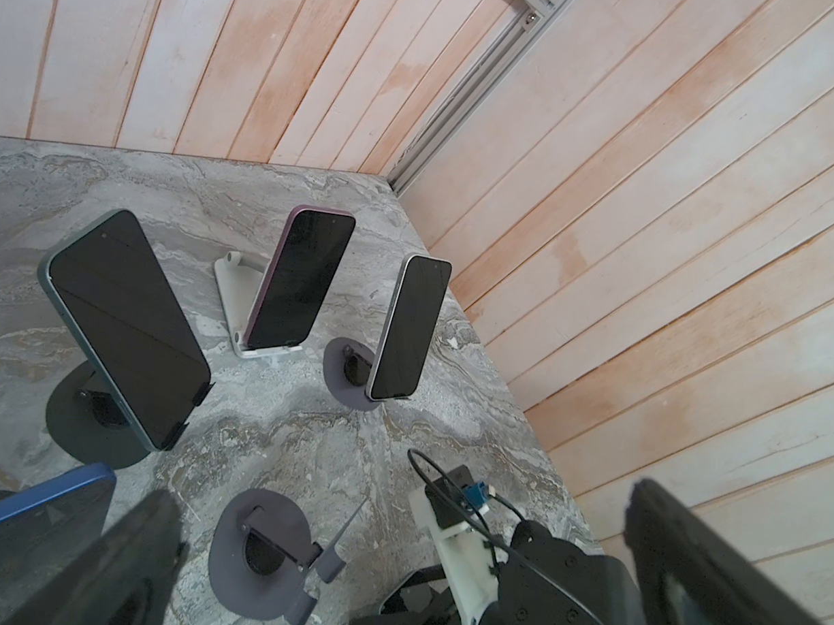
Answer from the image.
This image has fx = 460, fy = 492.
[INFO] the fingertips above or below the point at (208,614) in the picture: Above
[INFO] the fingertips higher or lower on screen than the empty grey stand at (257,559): Higher
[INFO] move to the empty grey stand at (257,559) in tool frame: Left by 11.0 cm; down by 27.5 cm; forward by 15.8 cm
